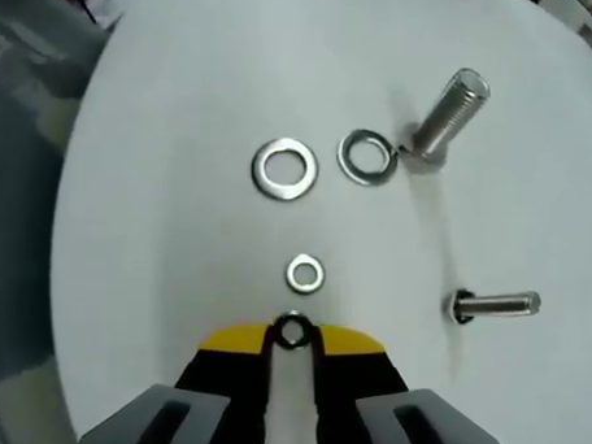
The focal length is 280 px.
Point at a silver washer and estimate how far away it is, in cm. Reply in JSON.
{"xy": [279, 191], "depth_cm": 14.2}
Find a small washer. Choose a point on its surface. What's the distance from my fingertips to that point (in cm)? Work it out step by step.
Where the fingertips would meet: at (290, 331), depth ~ 12.5 cm
Small washer: at (369, 178), depth ~ 14.3 cm
Ahead = object depth - fingertip depth = 14.3 - 12.5 = 1.8 cm
Right of the fingertips ~ 4.3 cm
Down from the fingertips ~ -7.7 cm
Total distance = sqrt(ahead**2 + right**2 + down**2) = sqrt(1.8**2 + 4.3**2 + (-7.7)**2) = 9.0 cm
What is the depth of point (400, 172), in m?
0.146
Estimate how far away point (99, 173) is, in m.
0.149
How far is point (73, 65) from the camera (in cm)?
18.1
